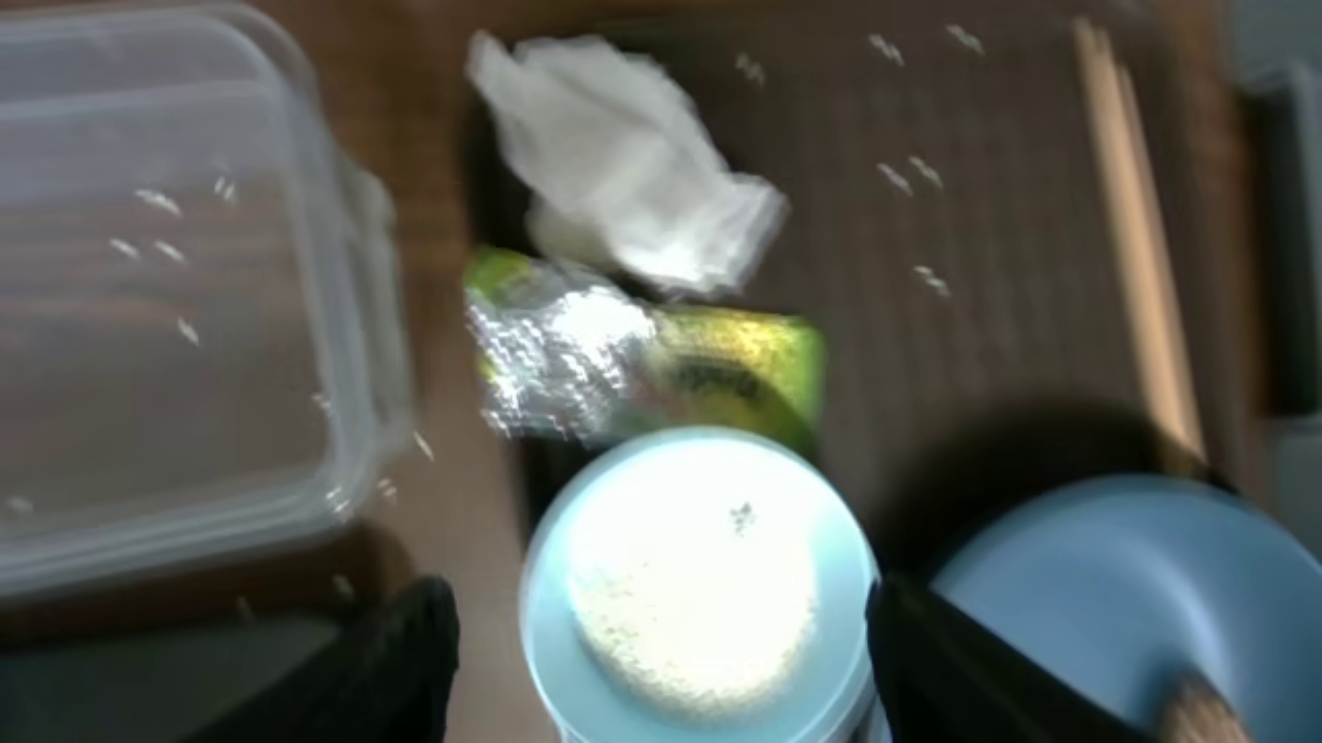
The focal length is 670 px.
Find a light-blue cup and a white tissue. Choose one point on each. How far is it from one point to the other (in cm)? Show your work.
Light-blue cup: at (705, 457), depth ≈ 23.0 cm
White tissue: at (645, 209), depth ≈ 24.5 cm
Gap in the image plane ≈ 9.1 cm
Depth gap = 24.5 − 23.0 = 1.5 cm
Total distance = √(gap in the image plane² + depth gap²) = √(9.1² + 1.5²) = 9.2 cm
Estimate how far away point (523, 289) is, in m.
0.24
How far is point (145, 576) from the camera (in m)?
0.25
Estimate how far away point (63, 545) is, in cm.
24.3
